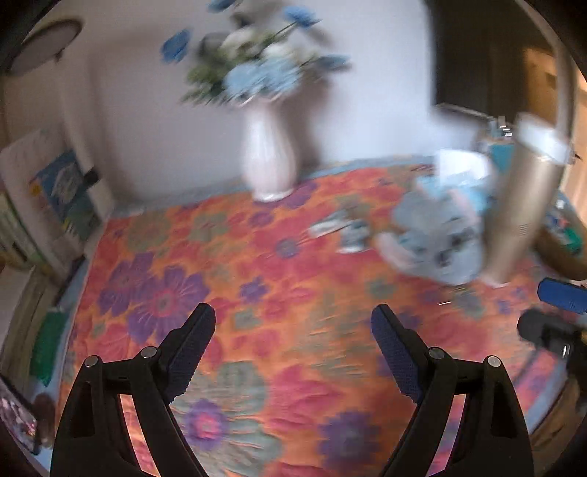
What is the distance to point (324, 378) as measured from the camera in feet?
0.515

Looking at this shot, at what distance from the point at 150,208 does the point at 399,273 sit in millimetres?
428

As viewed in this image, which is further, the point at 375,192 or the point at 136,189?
the point at 136,189

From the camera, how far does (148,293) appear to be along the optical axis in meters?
0.236

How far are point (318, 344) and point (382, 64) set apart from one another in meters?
0.515

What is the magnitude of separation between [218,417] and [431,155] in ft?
2.228

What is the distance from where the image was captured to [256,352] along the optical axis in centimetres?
18.0

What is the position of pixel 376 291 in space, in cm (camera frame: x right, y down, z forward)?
(8.6, 4.7, 21.4)

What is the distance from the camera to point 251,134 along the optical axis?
0.977ft

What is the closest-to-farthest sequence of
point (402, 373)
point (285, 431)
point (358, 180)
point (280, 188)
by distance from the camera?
point (402, 373)
point (285, 431)
point (280, 188)
point (358, 180)

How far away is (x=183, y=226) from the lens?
13.05 inches

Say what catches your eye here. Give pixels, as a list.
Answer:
- tall tan cylinder [520, 212]

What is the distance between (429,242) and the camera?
210 mm

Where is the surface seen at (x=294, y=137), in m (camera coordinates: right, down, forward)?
(0.008, -0.218, 0.420)

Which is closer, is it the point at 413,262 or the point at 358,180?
the point at 413,262

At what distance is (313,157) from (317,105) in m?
0.115

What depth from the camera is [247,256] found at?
27.1cm

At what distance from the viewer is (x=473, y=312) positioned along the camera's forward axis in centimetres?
17.2
